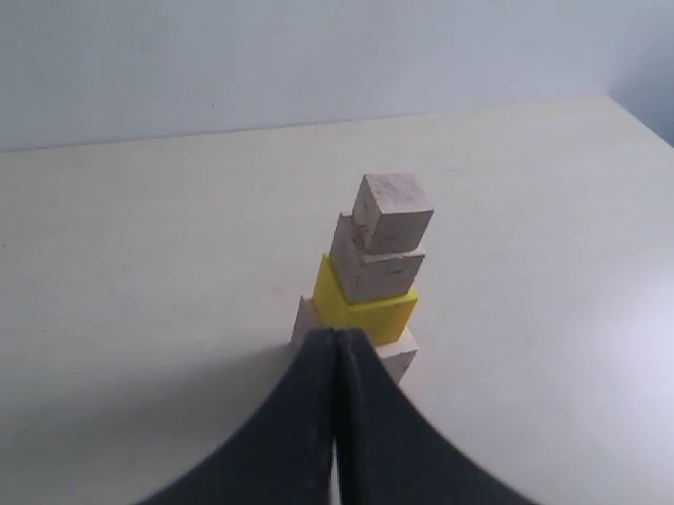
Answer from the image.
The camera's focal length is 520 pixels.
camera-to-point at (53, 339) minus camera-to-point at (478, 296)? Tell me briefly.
Approximately -0.133 m.
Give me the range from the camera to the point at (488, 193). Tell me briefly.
0.746 m.
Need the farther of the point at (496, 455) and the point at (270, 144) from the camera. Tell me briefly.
The point at (270, 144), I'd say.
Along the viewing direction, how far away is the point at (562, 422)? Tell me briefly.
I'd say 0.512 m.
